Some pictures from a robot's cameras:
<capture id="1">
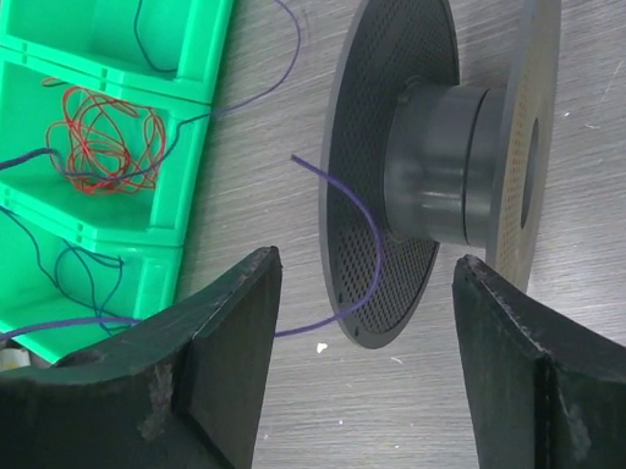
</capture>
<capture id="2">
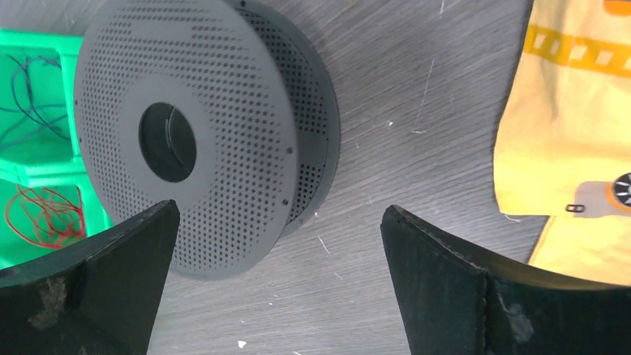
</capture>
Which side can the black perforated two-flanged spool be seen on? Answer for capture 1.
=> right
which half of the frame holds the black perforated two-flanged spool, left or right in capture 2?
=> left
